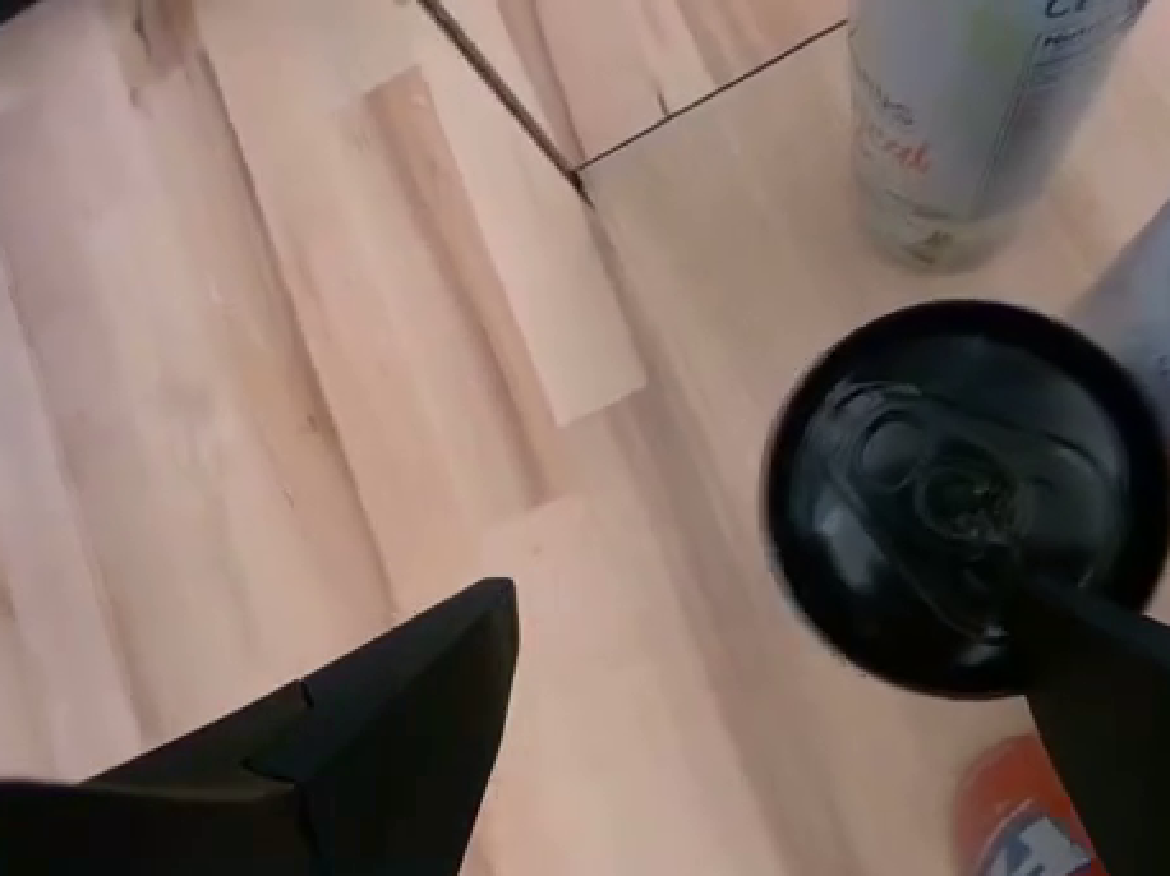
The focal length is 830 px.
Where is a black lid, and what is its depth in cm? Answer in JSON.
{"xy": [966, 460], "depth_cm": 11.2}
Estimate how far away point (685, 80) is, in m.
0.34
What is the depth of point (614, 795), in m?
0.32
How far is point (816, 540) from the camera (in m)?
0.12
